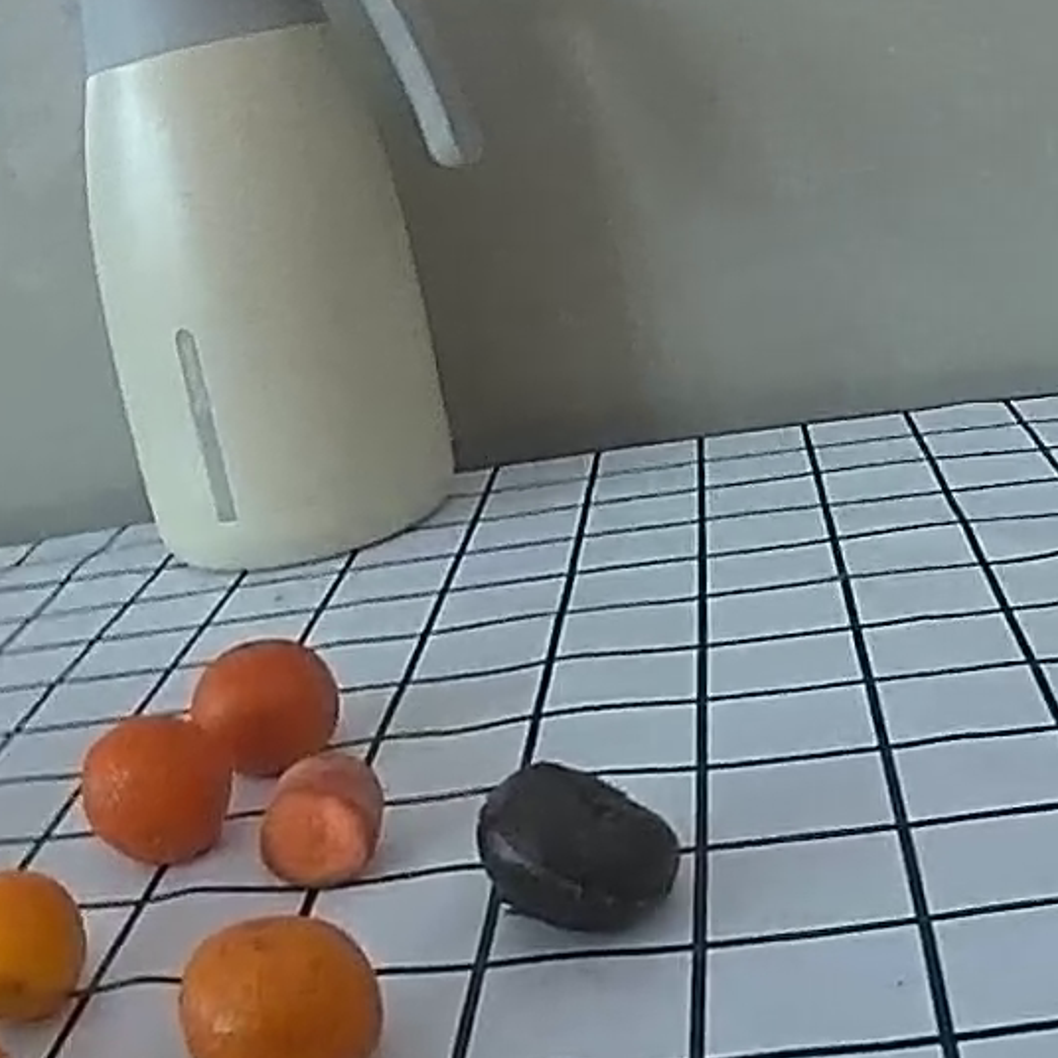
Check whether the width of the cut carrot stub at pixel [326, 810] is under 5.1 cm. yes
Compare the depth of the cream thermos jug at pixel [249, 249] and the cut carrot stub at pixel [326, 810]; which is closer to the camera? It's the cut carrot stub.
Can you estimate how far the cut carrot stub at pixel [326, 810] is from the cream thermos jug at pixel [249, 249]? The distance is about 29.2 cm.
